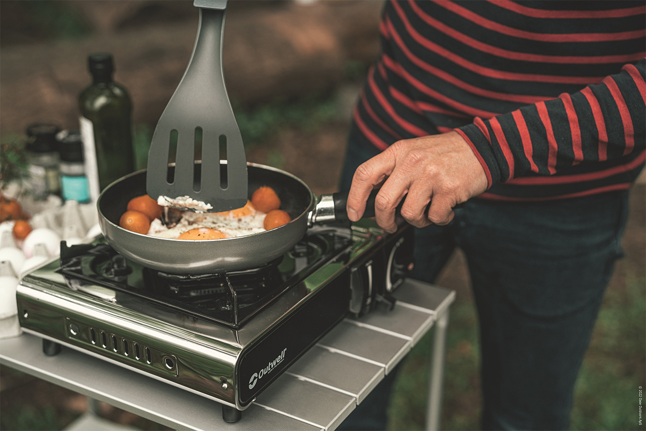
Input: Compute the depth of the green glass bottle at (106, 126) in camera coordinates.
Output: About 47.8 in
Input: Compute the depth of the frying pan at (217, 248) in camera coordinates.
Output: About 35.8 in
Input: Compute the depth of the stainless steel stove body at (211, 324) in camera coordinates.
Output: About 35.6 in
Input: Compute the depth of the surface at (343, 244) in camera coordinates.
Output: About 41.8 in
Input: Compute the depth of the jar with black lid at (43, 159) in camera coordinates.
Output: About 49.6 in
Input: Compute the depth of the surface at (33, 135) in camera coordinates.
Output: About 49.3 in
